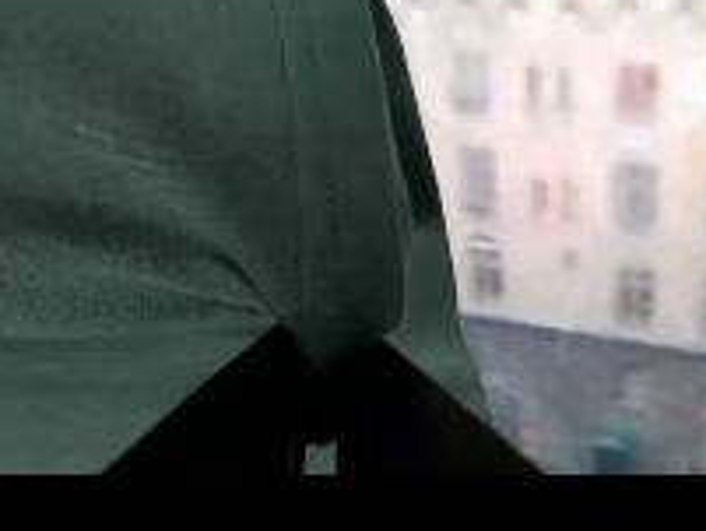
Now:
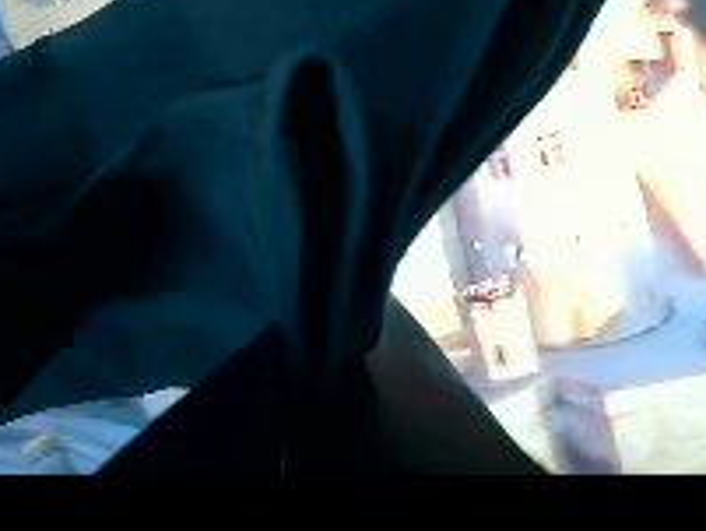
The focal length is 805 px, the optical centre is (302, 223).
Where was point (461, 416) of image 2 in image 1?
on the gripper
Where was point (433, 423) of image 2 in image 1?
on the gripper
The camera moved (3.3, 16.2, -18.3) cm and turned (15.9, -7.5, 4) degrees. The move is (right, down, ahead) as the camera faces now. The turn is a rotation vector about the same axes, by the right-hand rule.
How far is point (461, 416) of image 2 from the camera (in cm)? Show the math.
In image 1: it moves with the camera, so can't triangulate
Depth ≈ 11.7 cm
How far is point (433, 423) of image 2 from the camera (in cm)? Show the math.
In image 1: it moves with the camera, so can't triangulate
Depth ≈ 11.3 cm
